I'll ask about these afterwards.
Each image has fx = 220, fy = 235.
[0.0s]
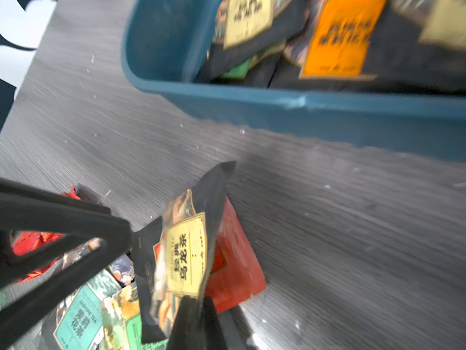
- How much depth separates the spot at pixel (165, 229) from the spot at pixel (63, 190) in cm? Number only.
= 12.1
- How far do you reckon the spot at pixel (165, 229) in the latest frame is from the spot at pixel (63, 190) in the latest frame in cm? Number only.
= 21.3
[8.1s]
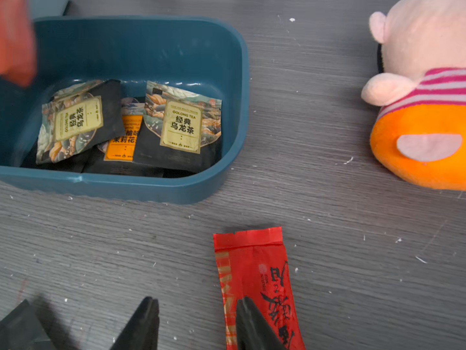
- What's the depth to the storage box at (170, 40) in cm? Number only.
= 21.4
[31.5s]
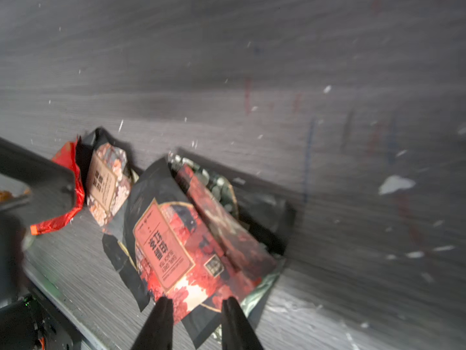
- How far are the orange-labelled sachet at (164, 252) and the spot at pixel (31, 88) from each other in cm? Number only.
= 27.4
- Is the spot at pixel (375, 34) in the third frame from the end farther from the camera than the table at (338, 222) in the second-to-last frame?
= nope
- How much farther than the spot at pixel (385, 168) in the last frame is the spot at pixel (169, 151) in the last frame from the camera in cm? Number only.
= 4.8
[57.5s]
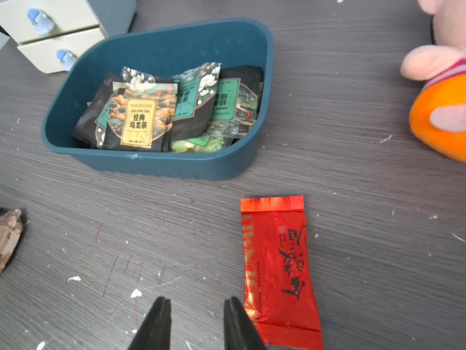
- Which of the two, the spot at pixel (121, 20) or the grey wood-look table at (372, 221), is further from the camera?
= spot at pixel (121, 20)
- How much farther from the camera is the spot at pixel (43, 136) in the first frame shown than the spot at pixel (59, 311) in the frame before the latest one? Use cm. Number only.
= 7.4
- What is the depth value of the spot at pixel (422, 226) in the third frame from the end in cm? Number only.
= 19.7
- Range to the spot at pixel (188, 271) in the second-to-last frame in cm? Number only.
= 11.8
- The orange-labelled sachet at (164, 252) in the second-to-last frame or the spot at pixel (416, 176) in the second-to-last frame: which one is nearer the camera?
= spot at pixel (416, 176) in the second-to-last frame
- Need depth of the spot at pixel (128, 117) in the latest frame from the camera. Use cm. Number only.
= 22.7
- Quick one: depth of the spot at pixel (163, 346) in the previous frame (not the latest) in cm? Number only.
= 6.2
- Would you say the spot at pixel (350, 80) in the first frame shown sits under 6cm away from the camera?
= nope
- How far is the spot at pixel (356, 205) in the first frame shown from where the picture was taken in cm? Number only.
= 13.1
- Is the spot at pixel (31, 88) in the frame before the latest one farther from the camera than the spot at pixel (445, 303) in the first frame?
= yep
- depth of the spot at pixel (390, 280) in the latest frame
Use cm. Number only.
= 17.8
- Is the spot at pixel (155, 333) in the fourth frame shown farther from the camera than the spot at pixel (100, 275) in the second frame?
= nope
